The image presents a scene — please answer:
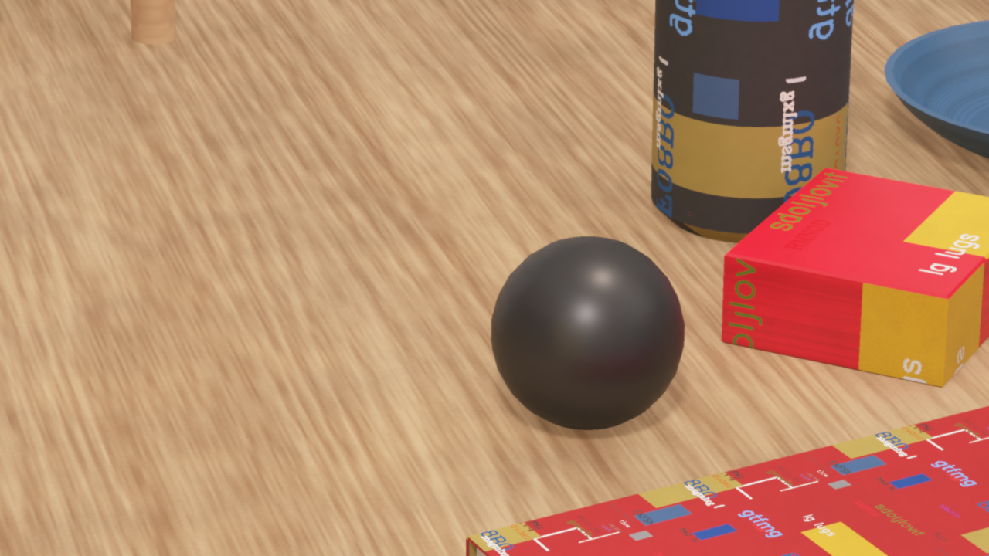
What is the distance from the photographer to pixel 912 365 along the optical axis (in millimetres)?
1004

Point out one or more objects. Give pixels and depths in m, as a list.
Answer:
- ball (587, 333): 0.943 m

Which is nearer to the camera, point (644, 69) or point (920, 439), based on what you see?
point (920, 439)

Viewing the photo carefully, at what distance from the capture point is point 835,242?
1.029 meters

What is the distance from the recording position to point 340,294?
1.067 metres

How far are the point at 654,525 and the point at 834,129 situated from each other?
240 millimetres

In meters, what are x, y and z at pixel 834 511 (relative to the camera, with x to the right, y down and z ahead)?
(0.093, 0.064, 0.909)

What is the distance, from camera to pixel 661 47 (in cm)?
109.6

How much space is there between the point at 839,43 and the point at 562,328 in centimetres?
19.4

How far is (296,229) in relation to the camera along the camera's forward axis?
3.665 feet

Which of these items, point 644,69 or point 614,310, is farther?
point 644,69

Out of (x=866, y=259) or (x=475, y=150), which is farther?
(x=475, y=150)

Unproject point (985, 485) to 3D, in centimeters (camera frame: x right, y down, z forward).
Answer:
(13.7, 5.8, 92.4)

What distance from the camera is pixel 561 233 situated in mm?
1115

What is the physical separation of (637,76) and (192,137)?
176 mm

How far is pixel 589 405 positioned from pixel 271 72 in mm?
349

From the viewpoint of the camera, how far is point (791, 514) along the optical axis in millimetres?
907

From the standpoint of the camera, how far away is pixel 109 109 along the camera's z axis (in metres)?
1.223
